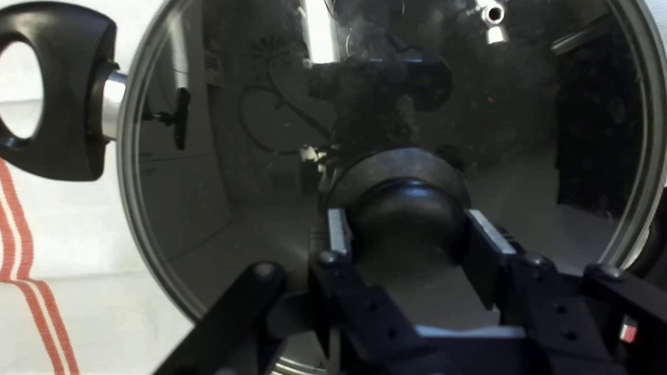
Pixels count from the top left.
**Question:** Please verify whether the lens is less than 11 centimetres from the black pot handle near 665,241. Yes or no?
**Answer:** No

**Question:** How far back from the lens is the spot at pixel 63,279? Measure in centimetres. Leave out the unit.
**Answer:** 36.8

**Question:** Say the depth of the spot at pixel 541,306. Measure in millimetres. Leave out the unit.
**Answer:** 98

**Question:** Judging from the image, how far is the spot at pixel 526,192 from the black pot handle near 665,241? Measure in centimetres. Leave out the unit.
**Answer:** 9.0

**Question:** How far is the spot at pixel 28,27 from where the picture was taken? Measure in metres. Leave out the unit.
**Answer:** 0.181

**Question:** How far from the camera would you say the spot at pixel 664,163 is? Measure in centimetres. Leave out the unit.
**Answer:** 17.7

